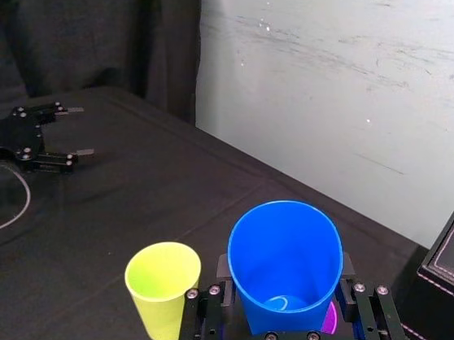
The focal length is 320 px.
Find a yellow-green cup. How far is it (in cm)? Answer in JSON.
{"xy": [163, 289], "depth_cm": 32.4}
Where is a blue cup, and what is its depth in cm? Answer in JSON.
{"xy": [284, 264], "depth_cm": 19.7}
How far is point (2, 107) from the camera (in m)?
0.701
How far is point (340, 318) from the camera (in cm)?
34.6
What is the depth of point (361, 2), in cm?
63.6
